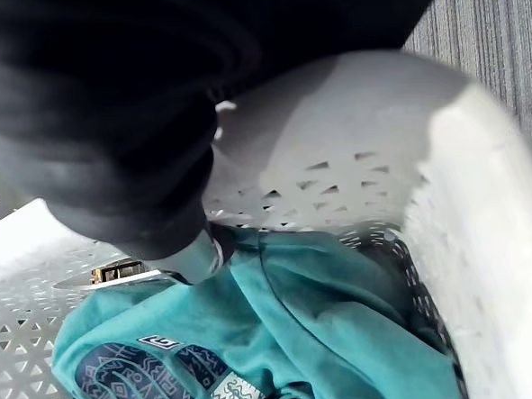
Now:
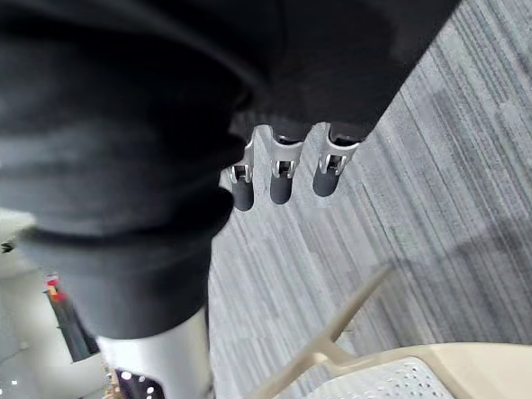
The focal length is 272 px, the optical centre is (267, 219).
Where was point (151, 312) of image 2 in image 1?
on the gripper
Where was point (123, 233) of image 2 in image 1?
on the gripper
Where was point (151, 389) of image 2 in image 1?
moved
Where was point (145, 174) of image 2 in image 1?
on the gripper
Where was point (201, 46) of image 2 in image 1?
on the gripper
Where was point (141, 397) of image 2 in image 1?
on the gripper
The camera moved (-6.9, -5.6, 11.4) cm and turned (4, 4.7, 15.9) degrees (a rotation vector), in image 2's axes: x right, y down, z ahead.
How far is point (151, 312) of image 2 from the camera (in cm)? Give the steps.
Same point in image 1: it moves with the camera, so can't triangulate
Estimated depth ≈ 5.9 cm
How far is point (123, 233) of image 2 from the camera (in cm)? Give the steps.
Same point in image 1: it moves with the camera, so can't triangulate
Estimated depth ≈ 5.2 cm
